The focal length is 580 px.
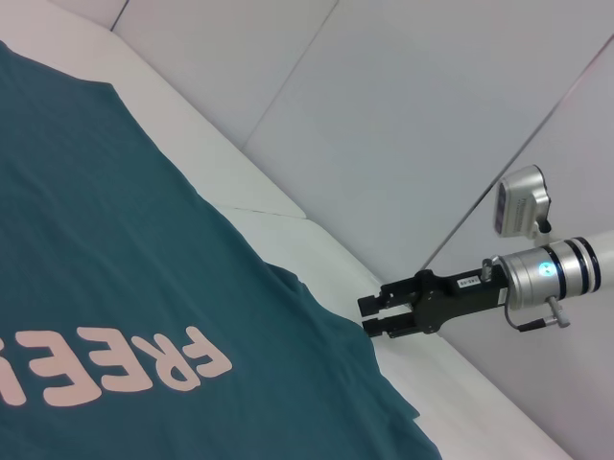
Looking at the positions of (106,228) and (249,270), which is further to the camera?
(249,270)

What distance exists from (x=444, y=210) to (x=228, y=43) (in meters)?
0.476

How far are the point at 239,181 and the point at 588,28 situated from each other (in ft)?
1.661

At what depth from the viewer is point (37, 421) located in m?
0.284

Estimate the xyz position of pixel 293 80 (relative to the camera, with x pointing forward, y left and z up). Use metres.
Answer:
(0.963, 0.012, 0.252)

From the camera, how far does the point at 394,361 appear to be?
0.655 metres

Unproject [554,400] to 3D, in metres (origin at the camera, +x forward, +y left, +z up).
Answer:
(0.792, -0.340, -0.224)

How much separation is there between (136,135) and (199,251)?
22.7 centimetres

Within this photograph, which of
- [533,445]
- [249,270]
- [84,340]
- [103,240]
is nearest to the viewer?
[84,340]

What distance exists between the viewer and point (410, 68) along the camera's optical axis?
87.2 cm

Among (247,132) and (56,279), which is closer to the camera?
(56,279)

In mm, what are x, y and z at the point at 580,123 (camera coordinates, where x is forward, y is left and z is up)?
(771, -366, 145)

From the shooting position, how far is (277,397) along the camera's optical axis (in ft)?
1.441

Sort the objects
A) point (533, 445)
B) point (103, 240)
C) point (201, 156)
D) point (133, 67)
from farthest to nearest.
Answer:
point (133, 67) → point (201, 156) → point (533, 445) → point (103, 240)

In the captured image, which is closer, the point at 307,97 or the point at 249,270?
the point at 249,270

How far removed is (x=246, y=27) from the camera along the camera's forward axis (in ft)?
3.283

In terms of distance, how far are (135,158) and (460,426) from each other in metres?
0.455

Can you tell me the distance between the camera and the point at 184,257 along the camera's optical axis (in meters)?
0.530

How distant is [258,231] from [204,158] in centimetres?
17.3

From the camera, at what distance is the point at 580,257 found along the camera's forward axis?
22.71 inches

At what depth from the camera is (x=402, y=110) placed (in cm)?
87.9

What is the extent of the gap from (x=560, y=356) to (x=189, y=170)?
1.801ft

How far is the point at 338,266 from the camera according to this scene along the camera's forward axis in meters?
0.815
